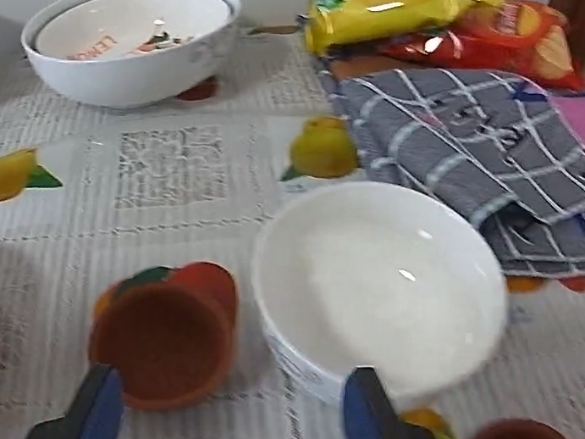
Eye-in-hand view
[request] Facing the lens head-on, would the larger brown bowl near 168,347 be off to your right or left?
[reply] Right
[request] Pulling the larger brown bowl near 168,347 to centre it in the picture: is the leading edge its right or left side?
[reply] Right
